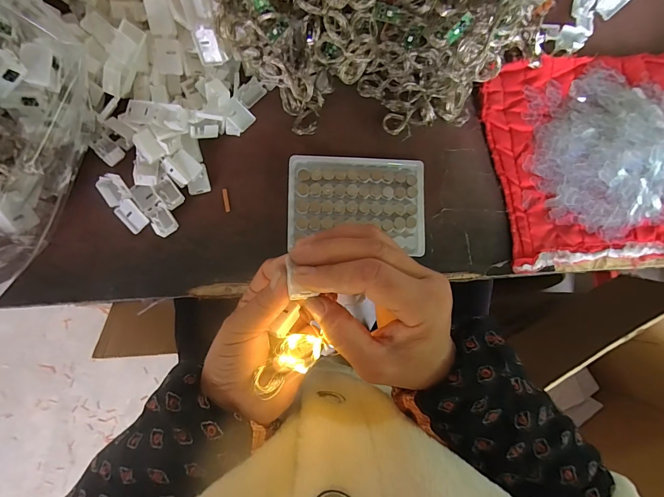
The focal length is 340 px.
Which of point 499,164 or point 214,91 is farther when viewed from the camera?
point 499,164

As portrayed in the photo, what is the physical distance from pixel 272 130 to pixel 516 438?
31.9 centimetres

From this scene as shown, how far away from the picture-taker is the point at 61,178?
0.919 feet

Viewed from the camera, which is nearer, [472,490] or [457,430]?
[472,490]

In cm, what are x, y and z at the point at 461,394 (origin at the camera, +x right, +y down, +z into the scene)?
(8.3, 9.4, 22.2)

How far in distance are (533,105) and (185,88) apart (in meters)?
0.341

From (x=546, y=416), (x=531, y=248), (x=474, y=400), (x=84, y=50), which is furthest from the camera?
(x=531, y=248)

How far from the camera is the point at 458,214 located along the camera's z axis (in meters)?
0.342

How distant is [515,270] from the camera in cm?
33.8

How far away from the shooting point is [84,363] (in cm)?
95.4

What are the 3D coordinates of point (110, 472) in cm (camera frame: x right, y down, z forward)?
(-14.9, 15.1, 23.2)

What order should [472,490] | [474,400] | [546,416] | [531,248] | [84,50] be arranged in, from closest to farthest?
[472,490] → [474,400] → [546,416] → [84,50] → [531,248]

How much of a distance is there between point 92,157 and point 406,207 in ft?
0.944

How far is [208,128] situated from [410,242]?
0.215 meters

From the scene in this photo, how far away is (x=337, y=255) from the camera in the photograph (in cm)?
20.5

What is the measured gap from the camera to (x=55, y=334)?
36.96 inches

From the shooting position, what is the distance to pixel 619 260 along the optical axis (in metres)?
0.353

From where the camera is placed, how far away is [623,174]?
34.2 cm

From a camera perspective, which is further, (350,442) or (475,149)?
(475,149)

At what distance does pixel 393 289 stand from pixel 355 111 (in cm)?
21.9

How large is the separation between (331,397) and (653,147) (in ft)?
1.283

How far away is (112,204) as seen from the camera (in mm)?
304

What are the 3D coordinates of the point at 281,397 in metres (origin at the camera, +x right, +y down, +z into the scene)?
(-0.034, 0.101, 0.234)
